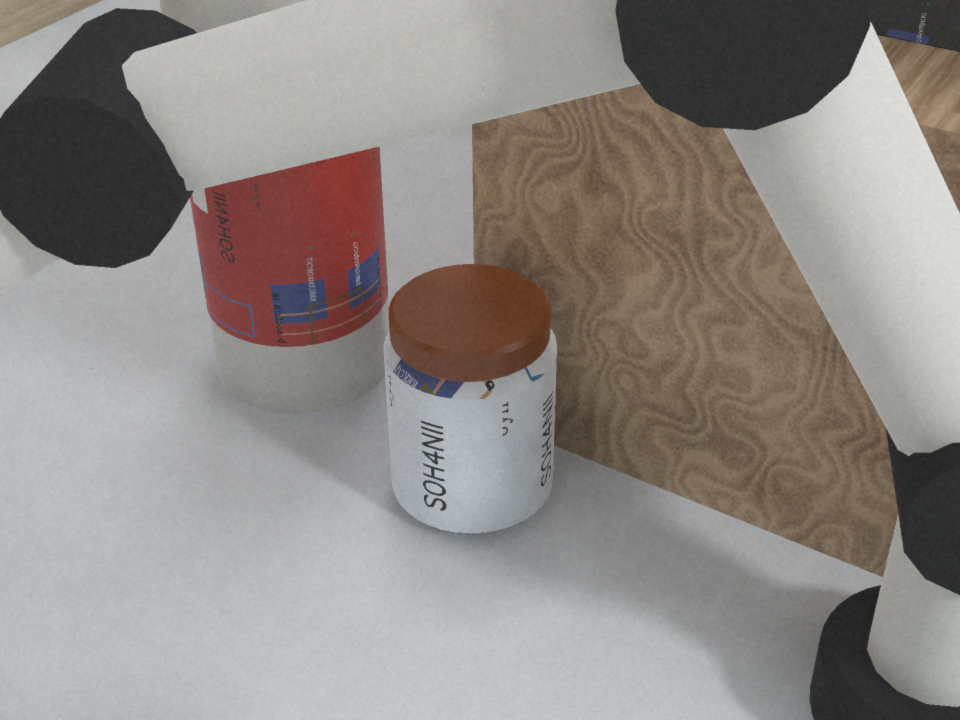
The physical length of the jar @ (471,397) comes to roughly one hundred fourteen millimetres.
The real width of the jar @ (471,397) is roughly sixty-nine millimetres.
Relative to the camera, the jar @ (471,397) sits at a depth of five hundred forty-four millimetres.
